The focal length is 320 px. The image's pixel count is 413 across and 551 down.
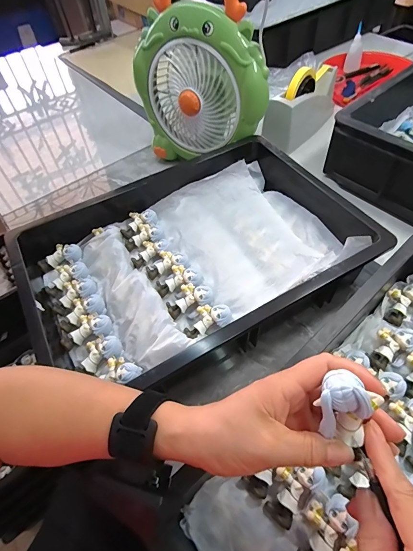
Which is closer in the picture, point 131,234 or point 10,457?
point 10,457

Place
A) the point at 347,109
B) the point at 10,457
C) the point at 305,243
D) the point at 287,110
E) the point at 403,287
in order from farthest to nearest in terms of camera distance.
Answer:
the point at 287,110 → the point at 347,109 → the point at 305,243 → the point at 403,287 → the point at 10,457

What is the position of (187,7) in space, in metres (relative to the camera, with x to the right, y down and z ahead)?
(-0.028, -0.392, 0.470)

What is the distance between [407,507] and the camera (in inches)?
7.00

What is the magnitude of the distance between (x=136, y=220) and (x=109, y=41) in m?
1.188

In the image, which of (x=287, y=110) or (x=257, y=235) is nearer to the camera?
(x=257, y=235)

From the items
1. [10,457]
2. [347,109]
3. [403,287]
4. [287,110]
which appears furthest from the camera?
[287,110]

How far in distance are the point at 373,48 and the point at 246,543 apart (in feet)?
3.739

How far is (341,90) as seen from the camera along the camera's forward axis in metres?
0.784

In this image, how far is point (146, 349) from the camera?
388 mm

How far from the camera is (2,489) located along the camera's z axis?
27.27 inches

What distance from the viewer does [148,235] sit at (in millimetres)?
501

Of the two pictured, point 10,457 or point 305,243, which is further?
point 305,243

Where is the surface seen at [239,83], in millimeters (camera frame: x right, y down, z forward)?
(52, -300, 501)

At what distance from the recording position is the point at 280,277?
45.0cm

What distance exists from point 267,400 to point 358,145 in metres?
0.492

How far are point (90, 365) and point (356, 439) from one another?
11.95 inches

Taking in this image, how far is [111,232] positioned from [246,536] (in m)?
0.421

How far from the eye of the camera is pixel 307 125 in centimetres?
68.7

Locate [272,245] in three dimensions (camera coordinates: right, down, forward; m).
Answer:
(0.100, -0.045, 0.491)

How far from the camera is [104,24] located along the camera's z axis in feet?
4.103

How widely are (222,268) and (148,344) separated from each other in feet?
0.510

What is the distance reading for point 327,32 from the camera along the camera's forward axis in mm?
923
